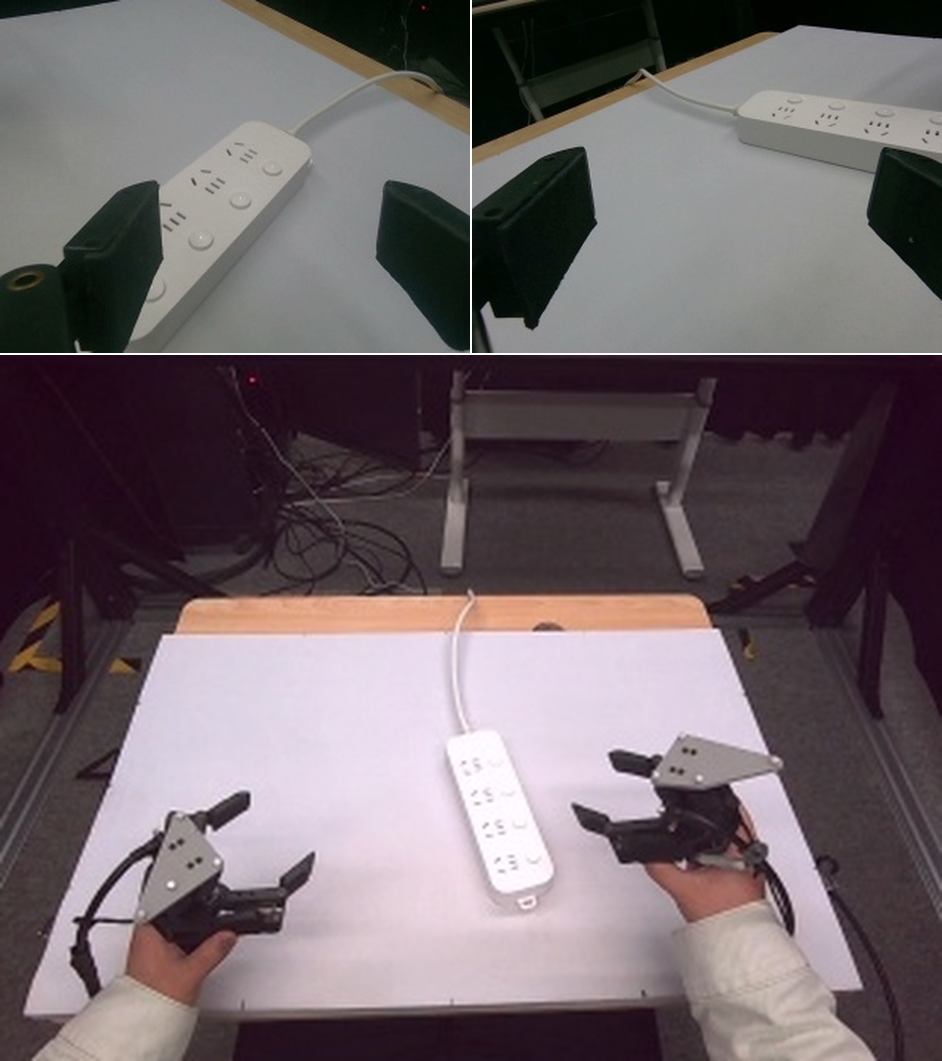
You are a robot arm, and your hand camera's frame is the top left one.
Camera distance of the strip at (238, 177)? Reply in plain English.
Somewhere near 25.5 cm.
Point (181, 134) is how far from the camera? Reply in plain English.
It's roughly 33.4 cm from the lens.
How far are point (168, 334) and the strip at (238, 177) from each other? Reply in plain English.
Estimated: 11.5 cm.
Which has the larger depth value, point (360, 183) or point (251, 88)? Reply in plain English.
That's point (251, 88).
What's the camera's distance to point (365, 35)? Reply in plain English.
192.0 cm from the camera.
